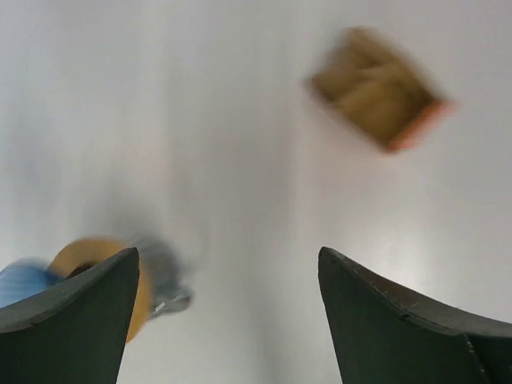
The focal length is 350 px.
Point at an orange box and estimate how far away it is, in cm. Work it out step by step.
Location: (372, 85)
Opposite edges: (352, 123), (407, 59)
Apparent size = √((407 − 352)² + (123 − 59)²) = 84 px
Actual size ≈ 6.3 cm
Depth = focal length × actual size / apparent size = 350 × 6.3 / 84 = 26.2 cm
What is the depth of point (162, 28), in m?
0.443
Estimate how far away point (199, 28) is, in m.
0.429
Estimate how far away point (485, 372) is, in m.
0.052
